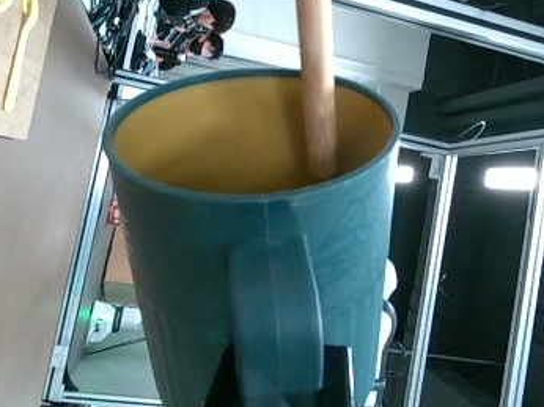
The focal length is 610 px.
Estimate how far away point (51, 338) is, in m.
1.70
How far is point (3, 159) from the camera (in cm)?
85.5
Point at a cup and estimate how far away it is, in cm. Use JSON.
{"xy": [258, 256], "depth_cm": 13.5}
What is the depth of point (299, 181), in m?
0.20
